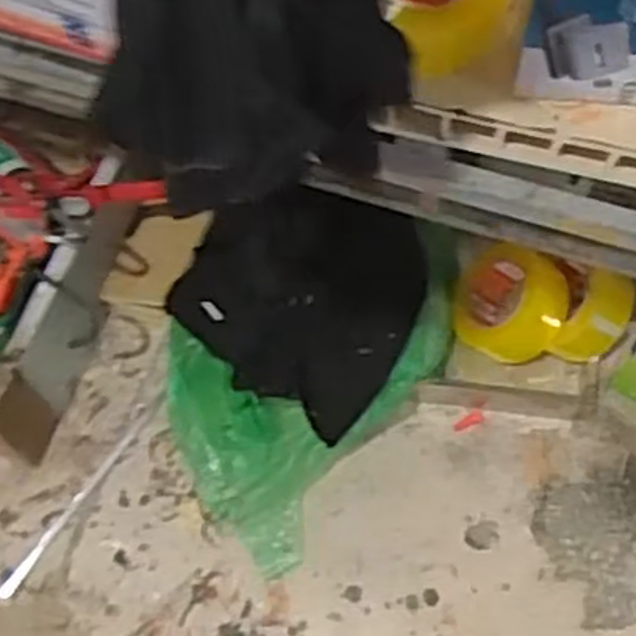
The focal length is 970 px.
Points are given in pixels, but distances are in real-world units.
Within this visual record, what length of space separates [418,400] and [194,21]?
73.4 centimetres

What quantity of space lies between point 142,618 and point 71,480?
0.16 m

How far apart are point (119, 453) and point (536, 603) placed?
0.46m

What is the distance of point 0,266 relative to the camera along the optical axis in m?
1.00

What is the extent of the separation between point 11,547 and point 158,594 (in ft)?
0.52

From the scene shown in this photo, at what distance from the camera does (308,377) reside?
97.5cm

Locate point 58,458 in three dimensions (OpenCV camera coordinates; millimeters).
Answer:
(-272, 146, 1076)

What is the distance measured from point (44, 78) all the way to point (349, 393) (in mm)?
428

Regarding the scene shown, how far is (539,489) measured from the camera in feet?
3.41

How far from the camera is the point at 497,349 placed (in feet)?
3.39

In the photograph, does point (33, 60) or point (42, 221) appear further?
point (42, 221)

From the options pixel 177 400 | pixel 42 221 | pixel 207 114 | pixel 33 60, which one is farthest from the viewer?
pixel 177 400

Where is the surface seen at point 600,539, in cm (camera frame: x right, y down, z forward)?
(29.6, 23.1, 101.6)

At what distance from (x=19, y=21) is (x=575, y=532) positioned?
2.417ft

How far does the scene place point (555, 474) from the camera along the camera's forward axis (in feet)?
3.44

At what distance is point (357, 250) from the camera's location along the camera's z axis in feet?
3.21

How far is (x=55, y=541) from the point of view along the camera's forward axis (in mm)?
1040

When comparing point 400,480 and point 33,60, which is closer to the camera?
point 33,60

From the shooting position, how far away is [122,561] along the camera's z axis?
1.03m

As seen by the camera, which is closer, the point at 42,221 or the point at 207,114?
the point at 207,114

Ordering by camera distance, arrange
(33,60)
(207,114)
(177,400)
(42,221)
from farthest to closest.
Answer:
1. (177,400)
2. (42,221)
3. (33,60)
4. (207,114)

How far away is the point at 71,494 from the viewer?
3.477 ft

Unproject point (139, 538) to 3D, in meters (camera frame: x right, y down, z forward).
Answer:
(-0.179, 0.222, 1.037)
